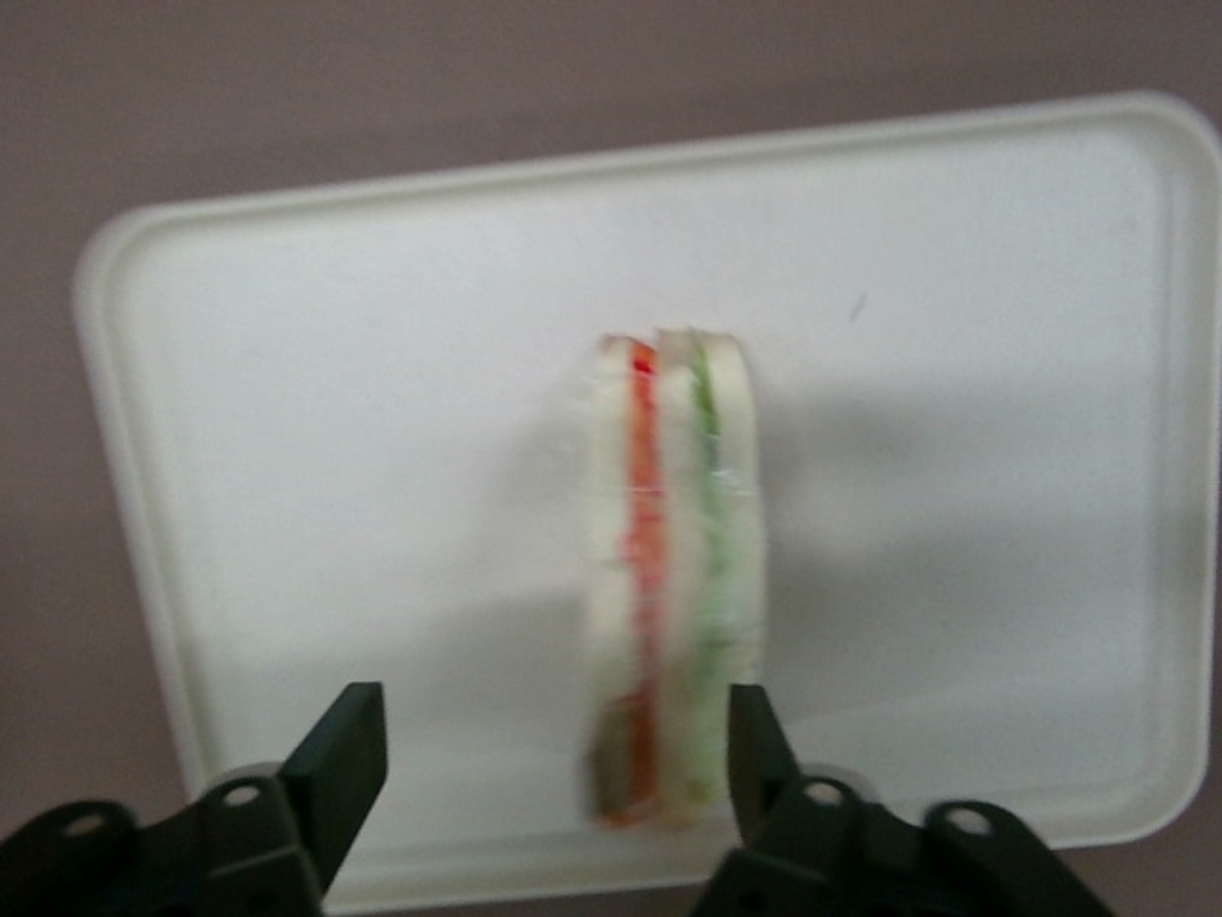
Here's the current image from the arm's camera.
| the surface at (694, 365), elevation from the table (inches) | 1.4 |
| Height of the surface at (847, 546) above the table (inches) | 0.0 |
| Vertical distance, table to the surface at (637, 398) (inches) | 1.6 |
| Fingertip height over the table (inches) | 3.9 |
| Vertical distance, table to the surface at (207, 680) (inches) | 0.0 |
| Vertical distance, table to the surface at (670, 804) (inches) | 2.3 |
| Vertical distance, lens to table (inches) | 9.9 |
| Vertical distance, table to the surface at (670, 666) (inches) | 2.3 |
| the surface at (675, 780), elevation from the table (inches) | 2.3 |
